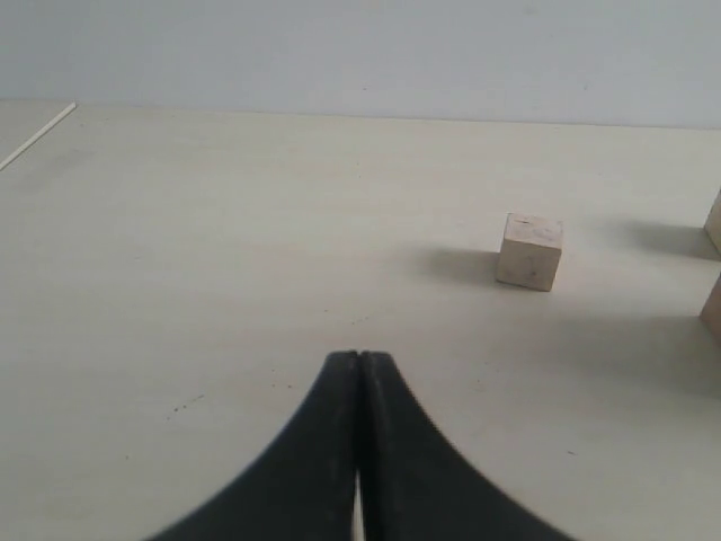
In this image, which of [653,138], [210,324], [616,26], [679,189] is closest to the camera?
[210,324]

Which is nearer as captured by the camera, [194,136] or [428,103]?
[194,136]

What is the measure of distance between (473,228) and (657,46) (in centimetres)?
32.5

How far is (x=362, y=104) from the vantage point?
0.661m

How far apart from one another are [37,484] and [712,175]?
0.618 m

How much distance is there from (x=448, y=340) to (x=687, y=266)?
0.705 feet

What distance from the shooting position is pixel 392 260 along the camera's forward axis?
435mm

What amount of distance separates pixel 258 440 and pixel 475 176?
34.7 centimetres

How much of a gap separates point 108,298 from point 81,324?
0.090 feet

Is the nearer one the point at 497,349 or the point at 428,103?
the point at 497,349

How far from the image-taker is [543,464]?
296 mm

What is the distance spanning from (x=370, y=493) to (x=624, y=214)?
477 mm

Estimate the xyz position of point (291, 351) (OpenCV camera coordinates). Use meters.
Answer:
(-0.043, 0.068, 0.357)

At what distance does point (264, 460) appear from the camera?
76 mm

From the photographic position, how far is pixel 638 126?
655 mm

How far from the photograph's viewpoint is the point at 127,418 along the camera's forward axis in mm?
315

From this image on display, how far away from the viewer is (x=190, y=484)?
284 millimetres

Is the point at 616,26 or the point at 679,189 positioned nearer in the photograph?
the point at 679,189

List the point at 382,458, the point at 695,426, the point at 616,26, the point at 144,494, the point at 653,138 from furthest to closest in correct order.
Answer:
the point at 653,138
the point at 616,26
the point at 695,426
the point at 144,494
the point at 382,458

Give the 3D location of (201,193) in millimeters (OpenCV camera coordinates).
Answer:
(-146, -48, 515)

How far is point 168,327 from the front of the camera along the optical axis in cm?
37.4

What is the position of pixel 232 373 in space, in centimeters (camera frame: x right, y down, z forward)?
(-7.7, 7.9, 34.2)

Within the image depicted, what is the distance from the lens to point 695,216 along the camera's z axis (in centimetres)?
49.8
